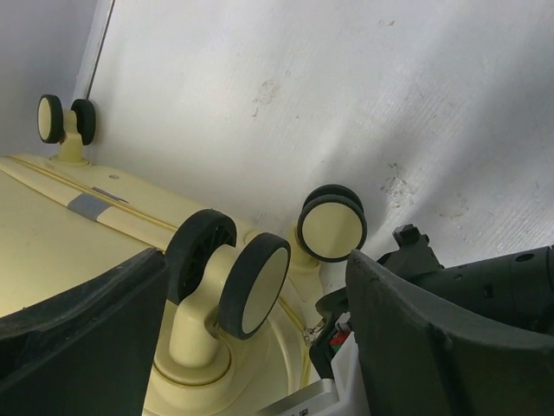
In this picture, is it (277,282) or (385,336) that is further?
(277,282)

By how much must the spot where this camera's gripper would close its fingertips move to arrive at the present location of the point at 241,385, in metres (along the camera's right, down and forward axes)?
(-0.009, 0.076, 0.050)

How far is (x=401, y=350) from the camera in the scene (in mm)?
85

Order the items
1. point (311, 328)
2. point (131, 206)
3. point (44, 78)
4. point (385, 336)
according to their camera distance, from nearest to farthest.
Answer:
point (385, 336) < point (311, 328) < point (131, 206) < point (44, 78)

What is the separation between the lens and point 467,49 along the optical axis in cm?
27.4

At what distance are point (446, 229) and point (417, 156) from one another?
6.3 centimetres

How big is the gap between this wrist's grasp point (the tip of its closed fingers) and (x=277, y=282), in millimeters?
54

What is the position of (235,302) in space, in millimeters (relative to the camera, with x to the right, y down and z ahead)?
(-19, 42, 167)

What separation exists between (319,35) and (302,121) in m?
0.072

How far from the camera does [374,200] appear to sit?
0.325m

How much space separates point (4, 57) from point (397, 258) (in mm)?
432

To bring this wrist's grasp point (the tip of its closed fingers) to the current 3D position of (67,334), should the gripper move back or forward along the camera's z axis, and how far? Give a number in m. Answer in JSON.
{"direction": "back", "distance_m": 0.073}

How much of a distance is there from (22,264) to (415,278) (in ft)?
0.759

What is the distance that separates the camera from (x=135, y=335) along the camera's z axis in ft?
0.371

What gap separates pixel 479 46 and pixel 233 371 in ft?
0.890

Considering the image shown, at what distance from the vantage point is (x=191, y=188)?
40.4 cm

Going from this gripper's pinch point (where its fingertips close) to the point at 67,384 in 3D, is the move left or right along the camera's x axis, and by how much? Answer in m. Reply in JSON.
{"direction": "left", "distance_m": 0.034}

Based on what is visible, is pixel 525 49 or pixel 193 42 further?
pixel 193 42

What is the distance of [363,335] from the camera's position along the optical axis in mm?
120

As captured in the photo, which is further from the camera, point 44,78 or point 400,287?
point 44,78

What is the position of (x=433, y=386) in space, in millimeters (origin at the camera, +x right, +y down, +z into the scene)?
(29, 33, 68)

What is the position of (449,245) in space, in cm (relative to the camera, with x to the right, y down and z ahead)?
(14.0, 3.1, 30.8)

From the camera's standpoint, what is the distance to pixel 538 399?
0.154 feet

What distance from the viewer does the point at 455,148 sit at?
11.44 inches

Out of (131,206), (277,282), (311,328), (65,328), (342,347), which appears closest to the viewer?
(65,328)

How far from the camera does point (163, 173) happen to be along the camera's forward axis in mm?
416
